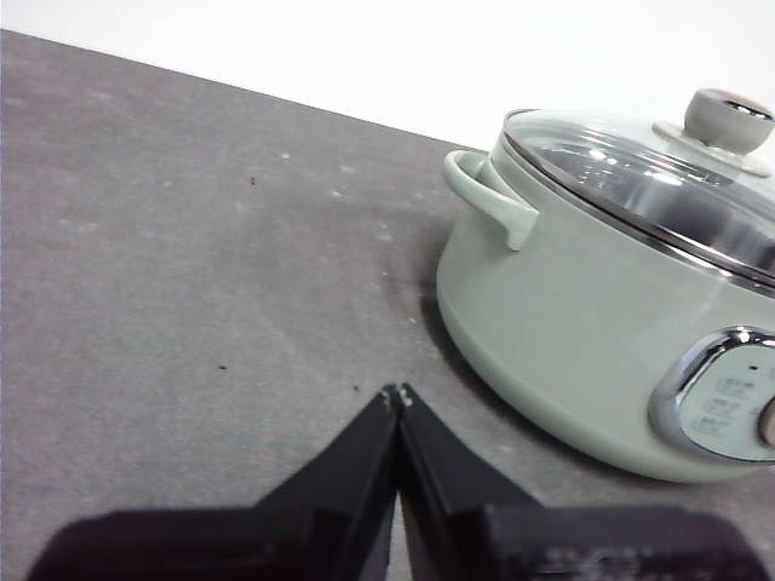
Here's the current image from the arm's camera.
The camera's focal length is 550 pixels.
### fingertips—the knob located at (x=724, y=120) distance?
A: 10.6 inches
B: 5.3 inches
A

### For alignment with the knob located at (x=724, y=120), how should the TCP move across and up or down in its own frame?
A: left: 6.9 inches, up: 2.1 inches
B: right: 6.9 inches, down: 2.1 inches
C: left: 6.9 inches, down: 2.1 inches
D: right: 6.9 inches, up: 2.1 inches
D

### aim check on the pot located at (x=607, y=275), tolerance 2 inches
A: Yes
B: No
B

